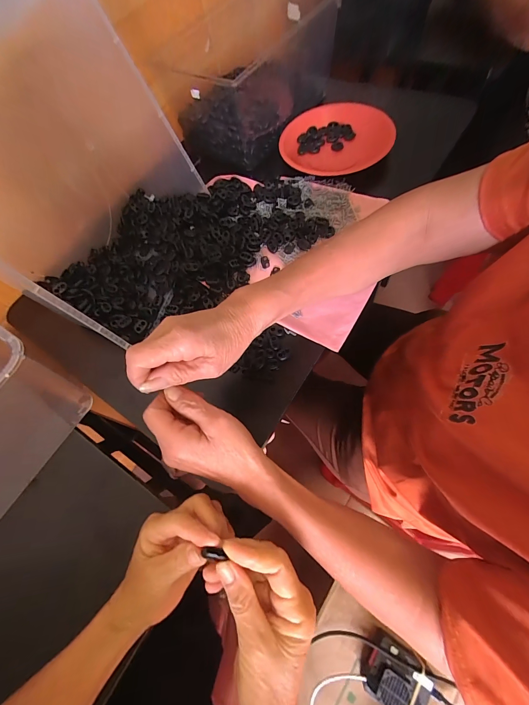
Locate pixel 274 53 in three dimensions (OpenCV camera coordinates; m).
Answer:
(0.018, -0.518, 0.503)

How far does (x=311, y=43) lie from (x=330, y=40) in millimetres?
55

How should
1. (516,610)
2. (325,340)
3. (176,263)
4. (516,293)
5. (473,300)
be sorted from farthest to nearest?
(176,263)
(325,340)
(473,300)
(516,293)
(516,610)

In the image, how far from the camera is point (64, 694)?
250mm

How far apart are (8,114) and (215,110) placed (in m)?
0.307

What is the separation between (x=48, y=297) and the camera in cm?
29.9

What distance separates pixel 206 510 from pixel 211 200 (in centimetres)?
45.3

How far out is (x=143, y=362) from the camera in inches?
9.20

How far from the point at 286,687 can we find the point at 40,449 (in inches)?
17.43

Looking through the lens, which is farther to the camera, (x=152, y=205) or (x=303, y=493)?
(x=152, y=205)

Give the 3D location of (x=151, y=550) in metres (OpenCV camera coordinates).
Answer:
(-0.098, 0.172, 0.253)

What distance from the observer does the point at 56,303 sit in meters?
0.307

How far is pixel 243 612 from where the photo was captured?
8.19 inches

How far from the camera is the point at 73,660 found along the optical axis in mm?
254

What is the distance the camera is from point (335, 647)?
18.04 inches

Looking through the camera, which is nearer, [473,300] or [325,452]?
[473,300]

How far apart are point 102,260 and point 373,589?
546 millimetres

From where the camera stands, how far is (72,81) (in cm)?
37.7

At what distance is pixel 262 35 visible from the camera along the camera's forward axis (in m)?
0.695

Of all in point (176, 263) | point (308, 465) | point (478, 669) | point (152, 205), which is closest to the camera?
point (478, 669)

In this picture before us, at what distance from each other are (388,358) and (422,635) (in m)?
0.334

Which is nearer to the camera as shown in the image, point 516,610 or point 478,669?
point 516,610

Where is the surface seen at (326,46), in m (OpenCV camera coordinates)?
(0.122, -0.599, 0.570)
